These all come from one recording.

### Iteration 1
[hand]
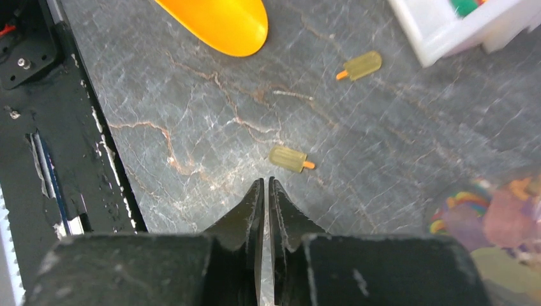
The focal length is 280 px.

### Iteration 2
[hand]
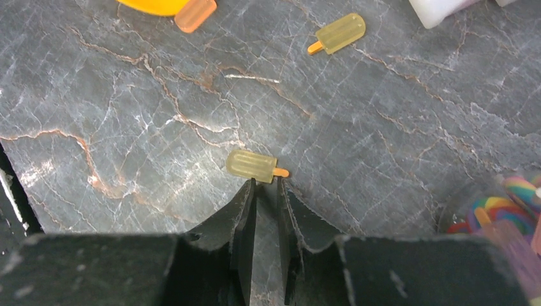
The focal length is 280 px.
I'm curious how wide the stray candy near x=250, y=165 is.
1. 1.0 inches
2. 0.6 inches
2
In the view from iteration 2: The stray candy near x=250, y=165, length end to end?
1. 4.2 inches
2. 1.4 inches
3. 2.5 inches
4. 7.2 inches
2
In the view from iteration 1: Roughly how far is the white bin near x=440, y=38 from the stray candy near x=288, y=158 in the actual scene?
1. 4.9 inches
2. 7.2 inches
1
